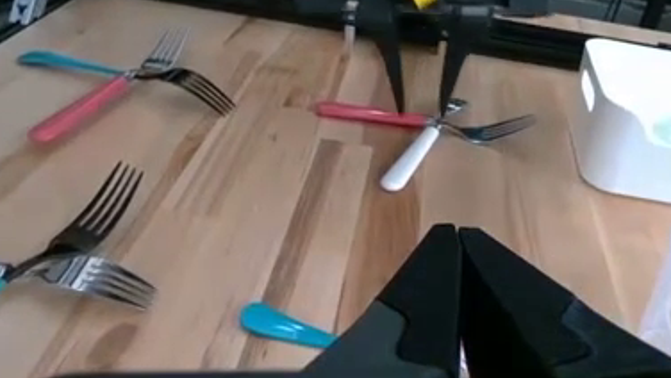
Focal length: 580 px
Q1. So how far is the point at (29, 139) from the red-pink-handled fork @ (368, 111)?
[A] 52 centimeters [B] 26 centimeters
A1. B

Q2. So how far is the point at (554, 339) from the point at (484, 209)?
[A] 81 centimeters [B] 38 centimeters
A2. B

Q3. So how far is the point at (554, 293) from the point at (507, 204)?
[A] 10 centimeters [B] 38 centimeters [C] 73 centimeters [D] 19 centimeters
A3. B

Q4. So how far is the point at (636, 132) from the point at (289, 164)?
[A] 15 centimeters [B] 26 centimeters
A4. B

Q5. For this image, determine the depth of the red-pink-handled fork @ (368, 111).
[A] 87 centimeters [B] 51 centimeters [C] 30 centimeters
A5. B

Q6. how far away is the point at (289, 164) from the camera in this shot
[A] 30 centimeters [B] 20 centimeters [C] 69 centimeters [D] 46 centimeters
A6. D

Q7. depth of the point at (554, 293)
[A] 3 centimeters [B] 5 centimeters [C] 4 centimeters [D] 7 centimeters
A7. D

